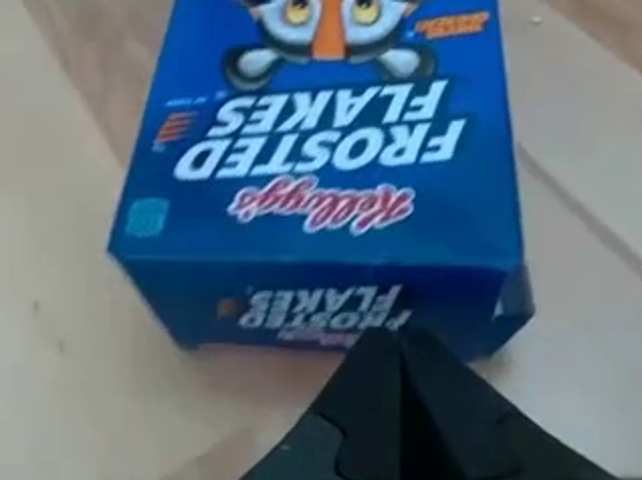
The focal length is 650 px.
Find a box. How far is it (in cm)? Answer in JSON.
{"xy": [319, 212], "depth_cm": 11.7}
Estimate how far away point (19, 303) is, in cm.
15.8
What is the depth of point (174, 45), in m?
0.145
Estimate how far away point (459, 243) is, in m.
0.111
